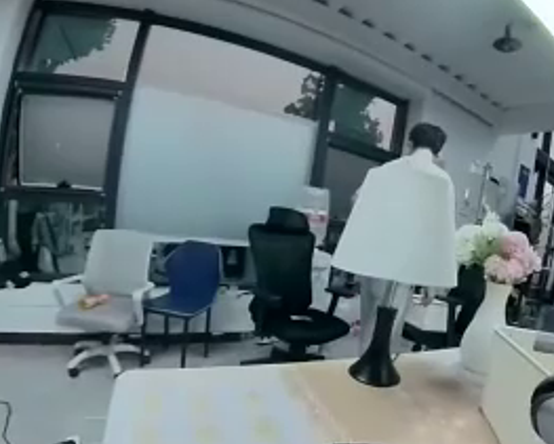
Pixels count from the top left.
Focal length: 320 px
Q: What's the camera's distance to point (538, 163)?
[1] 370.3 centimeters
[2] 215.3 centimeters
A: [1] 370.3 centimeters
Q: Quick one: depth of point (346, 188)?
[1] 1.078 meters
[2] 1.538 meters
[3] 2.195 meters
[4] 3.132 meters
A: [4] 3.132 meters
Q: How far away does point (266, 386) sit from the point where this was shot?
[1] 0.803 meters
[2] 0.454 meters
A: [2] 0.454 meters
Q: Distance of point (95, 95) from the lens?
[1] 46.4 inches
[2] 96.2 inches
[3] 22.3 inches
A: [2] 96.2 inches
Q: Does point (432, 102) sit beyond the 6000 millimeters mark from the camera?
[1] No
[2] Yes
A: [1] No
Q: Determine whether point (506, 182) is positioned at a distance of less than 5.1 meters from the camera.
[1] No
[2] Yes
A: [2] Yes
